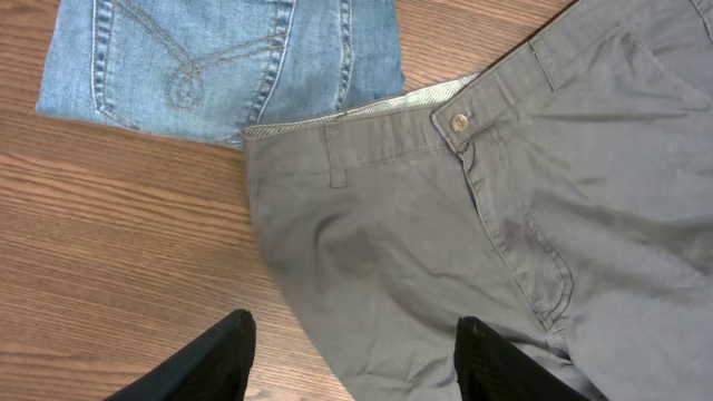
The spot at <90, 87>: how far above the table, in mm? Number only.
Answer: 56
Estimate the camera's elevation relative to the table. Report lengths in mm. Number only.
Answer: 320
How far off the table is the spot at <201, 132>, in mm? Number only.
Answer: 52
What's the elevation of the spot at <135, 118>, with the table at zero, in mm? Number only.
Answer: 53
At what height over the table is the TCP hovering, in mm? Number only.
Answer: 228
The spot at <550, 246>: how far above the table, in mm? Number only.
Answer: 0
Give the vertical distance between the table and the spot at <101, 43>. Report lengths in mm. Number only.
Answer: 54
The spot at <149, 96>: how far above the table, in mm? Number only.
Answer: 54
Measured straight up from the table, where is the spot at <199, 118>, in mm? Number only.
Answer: 53
